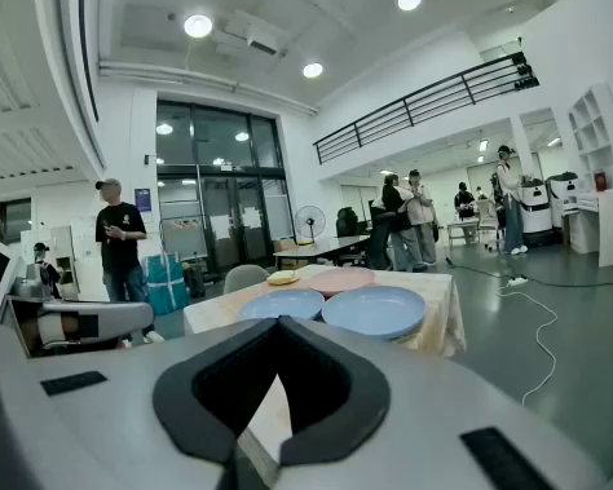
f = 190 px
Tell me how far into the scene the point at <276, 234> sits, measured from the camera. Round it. The point at <276, 234> has a depth from the camera of 5.3 m.
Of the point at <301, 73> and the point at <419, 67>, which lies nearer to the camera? Between the point at <301, 73> and the point at <419, 67>, the one more in the foreground is the point at <419, 67>.
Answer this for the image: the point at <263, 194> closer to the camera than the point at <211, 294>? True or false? False.
